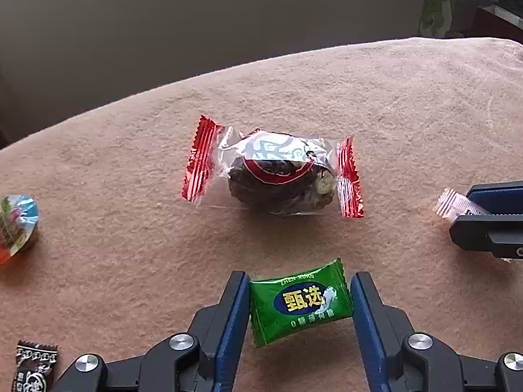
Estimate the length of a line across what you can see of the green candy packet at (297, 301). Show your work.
Real size ≈ 2.1 cm
Opposite edges: (290, 275), (305, 329)
Size in the image = √((305 − 290)² + (329 − 275)²) = 56 px
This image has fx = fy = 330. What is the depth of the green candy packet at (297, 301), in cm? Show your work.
Depth = focal length × real size / size in the image = 330 × 2.1 / 56 = 12.4 cm
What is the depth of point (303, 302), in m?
0.116
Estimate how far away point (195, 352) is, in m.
0.074
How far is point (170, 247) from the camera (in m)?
0.145
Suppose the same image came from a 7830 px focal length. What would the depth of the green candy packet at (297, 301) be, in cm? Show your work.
Depth = focal length × real size / size in the image = 7830 × 2.1 / 56 = 293.6 cm
